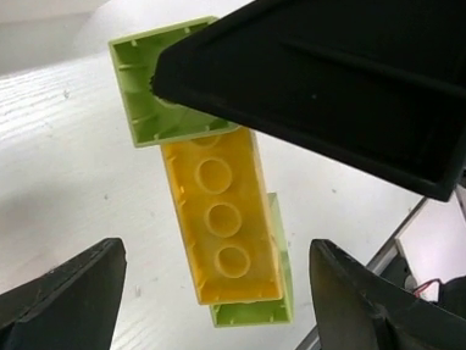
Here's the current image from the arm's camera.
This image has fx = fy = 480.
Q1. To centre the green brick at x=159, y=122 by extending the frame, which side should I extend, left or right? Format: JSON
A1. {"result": "left"}

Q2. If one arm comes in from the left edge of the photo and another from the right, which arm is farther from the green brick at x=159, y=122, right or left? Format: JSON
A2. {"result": "right"}

